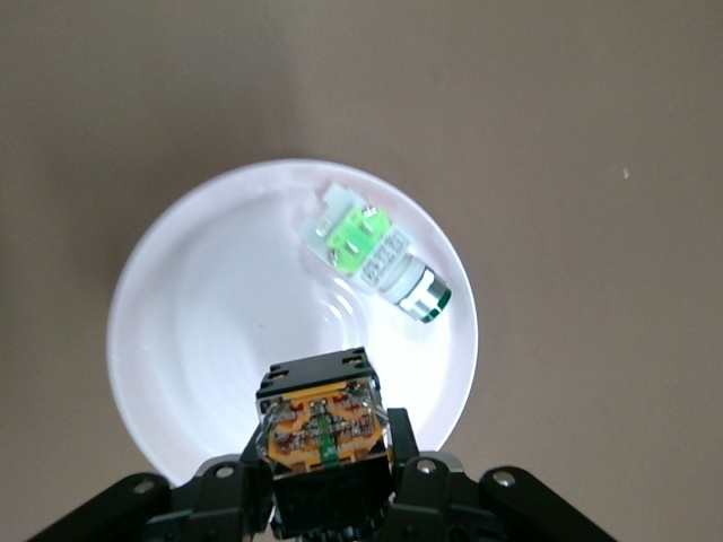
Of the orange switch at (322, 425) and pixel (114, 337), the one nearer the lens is the orange switch at (322, 425).
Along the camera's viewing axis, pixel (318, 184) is 224 millimeters out.
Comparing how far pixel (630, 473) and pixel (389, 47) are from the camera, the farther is pixel (630, 473).
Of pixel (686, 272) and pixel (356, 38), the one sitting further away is pixel (686, 272).
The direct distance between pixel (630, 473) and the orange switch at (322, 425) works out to 254 millimeters.
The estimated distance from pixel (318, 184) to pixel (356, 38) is 84 millimeters.
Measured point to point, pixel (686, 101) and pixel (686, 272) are 107 millimeters apart.
